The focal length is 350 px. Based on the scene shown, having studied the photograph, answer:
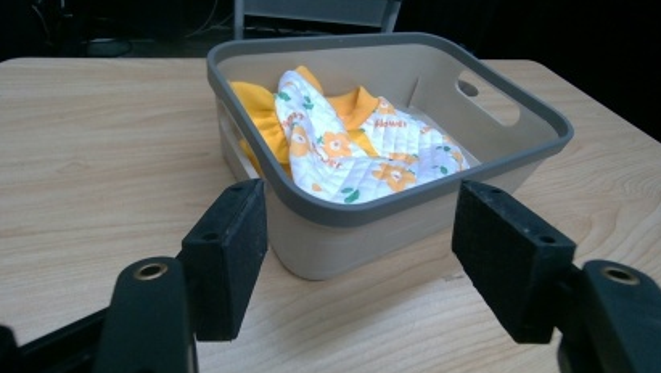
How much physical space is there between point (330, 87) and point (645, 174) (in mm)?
415

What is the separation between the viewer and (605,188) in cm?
40.1

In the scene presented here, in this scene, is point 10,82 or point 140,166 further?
point 10,82

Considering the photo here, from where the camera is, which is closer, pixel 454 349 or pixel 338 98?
pixel 454 349

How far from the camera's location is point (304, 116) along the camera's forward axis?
0.837 feet

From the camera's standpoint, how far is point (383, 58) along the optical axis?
37.3cm

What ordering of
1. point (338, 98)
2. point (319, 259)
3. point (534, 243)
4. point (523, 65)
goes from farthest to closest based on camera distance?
point (523, 65) > point (338, 98) > point (319, 259) > point (534, 243)

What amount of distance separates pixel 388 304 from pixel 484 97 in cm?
38.7

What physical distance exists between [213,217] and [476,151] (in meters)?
0.36

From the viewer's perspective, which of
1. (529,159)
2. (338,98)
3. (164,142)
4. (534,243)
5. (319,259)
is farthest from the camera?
(338,98)

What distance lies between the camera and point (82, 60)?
377 millimetres

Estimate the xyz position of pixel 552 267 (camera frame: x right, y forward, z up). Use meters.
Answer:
(0.044, 0.069, -0.016)

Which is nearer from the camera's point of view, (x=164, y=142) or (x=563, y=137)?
(x=563, y=137)

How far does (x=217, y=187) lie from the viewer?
0.946 ft

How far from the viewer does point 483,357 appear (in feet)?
0.76

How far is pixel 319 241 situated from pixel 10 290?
0.601 ft

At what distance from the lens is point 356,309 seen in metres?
0.24

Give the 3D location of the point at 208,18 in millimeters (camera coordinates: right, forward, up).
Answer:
(-624, 1765, 858)

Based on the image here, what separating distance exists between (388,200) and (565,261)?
12.0 cm

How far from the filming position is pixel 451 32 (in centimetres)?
150.8

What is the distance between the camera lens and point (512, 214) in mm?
80

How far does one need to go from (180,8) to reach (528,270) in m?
1.95

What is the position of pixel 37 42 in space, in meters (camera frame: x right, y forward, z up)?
(-1.069, 1.257, 0.526)
